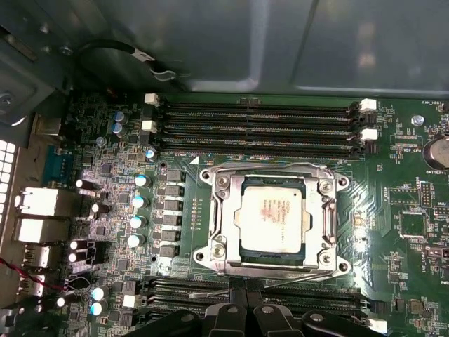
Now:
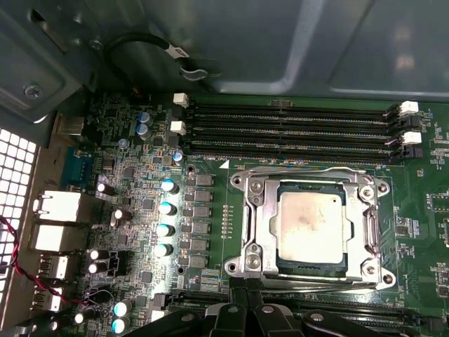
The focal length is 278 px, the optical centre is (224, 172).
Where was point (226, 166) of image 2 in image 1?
[196, 162]
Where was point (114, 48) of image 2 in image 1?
[82, 54]
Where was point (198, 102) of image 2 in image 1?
[170, 101]
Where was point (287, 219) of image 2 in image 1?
[250, 211]
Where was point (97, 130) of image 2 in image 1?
[76, 128]
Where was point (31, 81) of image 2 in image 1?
[2, 90]
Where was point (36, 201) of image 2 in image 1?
[18, 197]
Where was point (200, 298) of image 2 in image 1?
[170, 284]
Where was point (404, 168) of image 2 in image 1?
[364, 162]
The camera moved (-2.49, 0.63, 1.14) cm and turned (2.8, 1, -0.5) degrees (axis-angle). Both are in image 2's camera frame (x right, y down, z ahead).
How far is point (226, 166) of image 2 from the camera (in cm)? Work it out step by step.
In image 1: (196, 162)
Lens distortion: small
With the camera's turn undone = (196, 162) rotated by (-2.8, -1, 0.5) degrees = (191, 175)
Shift in x = 191 - 226 = -35 px
Pixels from centre = 191 - 224 = -33 px
Depth = (focal length * move right - pixels from centre * move ahead) / shift = (278 * (-2.49) - (-33) * 1.14) / (-35) = (-692.22 - (-37.62)) / (-35) = -654.6 / (-35) = 18.7 cm
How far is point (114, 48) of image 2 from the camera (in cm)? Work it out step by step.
In image 1: (82, 54)
Lens distortion: small
With the camera's turn undone = (82, 54) rotated by (-2.8, -1, 0.5) degrees = (80, 68)
Shift in x = 80 - 114 = -34 px
Pixels from centre = 80 - 224 = -144 px
Depth = (focal length * move right - pixels from centre * move ahead) / shift = (278 * (-2.49) - (-144) * 1.14) / (-34) = (-692.22 - (-164.16)) / (-34) = -528.06 / (-34) = 15.5 cm
